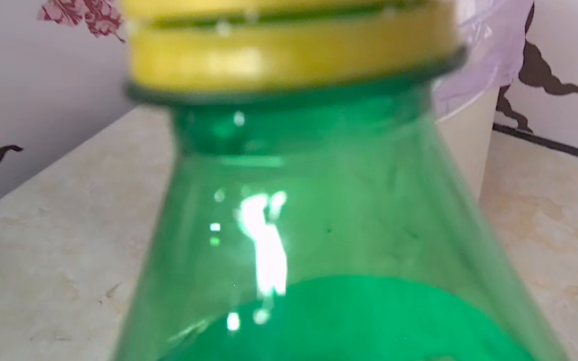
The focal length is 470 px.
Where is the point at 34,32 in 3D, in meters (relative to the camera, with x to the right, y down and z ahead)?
(-0.379, -0.212, 0.766)

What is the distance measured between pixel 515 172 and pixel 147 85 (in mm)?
578

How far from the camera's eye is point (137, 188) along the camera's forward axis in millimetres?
696

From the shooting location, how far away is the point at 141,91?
77 mm

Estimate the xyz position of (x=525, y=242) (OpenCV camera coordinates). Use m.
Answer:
(0.263, 0.064, 0.490)

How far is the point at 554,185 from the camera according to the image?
0.54 metres

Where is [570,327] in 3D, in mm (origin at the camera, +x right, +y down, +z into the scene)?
(268, 131, 415)

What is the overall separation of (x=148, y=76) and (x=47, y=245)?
2.134ft

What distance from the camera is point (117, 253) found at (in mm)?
614

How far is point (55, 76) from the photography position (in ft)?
2.66

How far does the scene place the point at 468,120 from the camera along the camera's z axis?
0.986 feet

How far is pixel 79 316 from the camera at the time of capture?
0.56 metres

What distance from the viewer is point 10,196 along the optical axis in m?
0.74

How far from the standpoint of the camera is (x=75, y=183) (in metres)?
0.73
